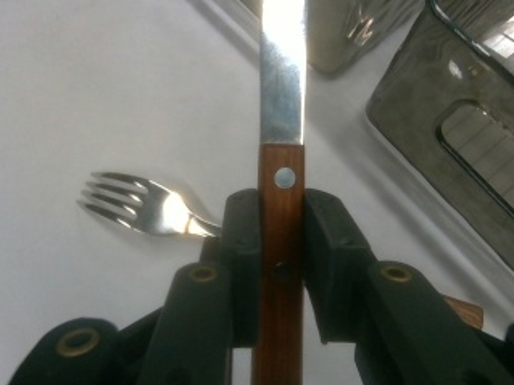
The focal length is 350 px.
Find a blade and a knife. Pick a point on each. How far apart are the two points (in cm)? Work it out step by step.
Blade: pixel (284, 44), depth ≈ 8.5 cm
Knife: pixel (276, 355), depth ≈ 8.7 cm
Gap across the image ≈ 7.6 cm
Depth gap = 8.7 − 8.5 = 0.2 cm
Straight-line distance = √(gap across the image² + depth gap²) = √(7.6² + 0.2²) = 7.6 cm
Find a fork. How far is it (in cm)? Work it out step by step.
Position in the image: (132, 200)
Opposite edges: (143, 231), (163, 185)
Size in the image = √((163 − 143)² + (231 − 185)²) = 50 px
Actual size ≈ 2.3 cm
Distance = focal length × actual size / size in the image = 350 × 2.3 / 50 = 16.1 cm
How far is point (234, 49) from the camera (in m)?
0.21
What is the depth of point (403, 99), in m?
0.15
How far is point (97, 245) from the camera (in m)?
0.18
